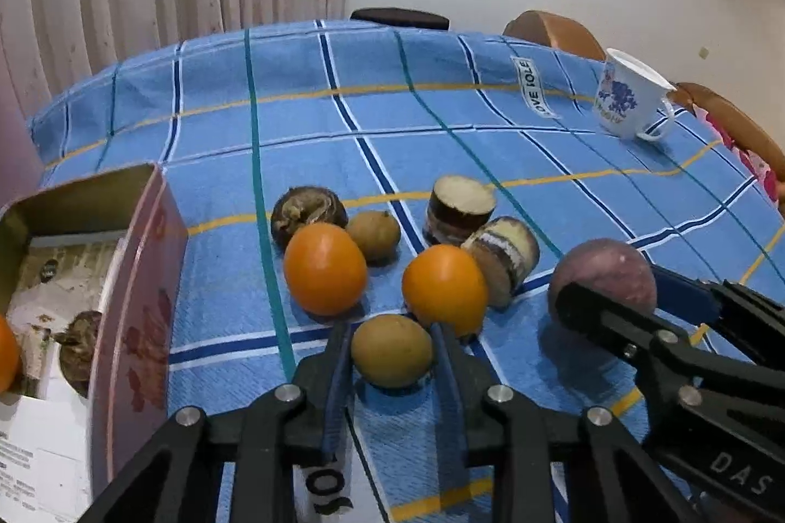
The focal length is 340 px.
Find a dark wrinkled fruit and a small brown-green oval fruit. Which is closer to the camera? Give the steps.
Dark wrinkled fruit: pixel (303, 206), depth ~ 15.8 cm
Small brown-green oval fruit: pixel (391, 348), depth ~ 10.4 cm
Depths: 10.4 < 15.8
Closer to the camera: small brown-green oval fruit
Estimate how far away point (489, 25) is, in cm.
202.1
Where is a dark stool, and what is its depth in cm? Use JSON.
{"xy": [387, 17], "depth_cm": 166.3}
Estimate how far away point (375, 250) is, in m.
0.154
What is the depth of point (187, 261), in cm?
15.4
